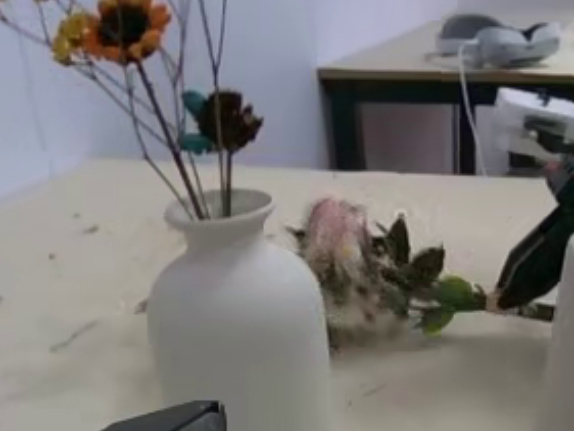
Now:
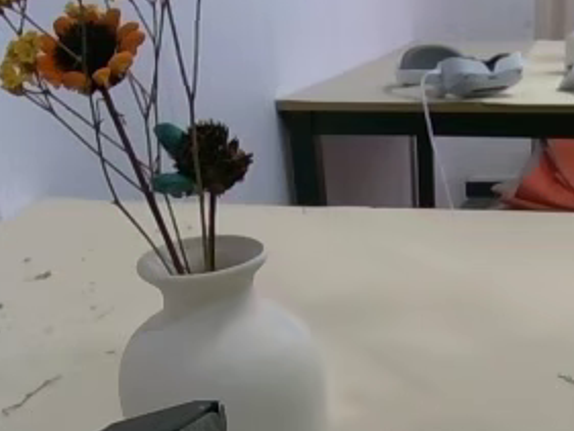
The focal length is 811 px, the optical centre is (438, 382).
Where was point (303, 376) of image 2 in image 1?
[303, 311]
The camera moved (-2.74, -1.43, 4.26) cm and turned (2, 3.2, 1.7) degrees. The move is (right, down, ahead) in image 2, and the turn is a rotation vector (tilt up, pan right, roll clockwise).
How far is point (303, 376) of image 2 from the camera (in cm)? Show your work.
Same point in image 1: (303, 311)
Lens distortion: small
Without the rotation = (303, 311) rotated by (-2, -3.2, -1.7) degrees = (255, 344)
Disparity in x = 255 − 303 = -48 px
Pixels from centre = 255 − 438 = -183 px
Depth = (focal length × move right − pixels from centre × move ahead) / disparity = (811 × (-2.74) − (-183) × 4.26) / (-48) = (-2222.14 − (-779.58)) / (-48) = -1442.56 / (-48) = 30.1 cm
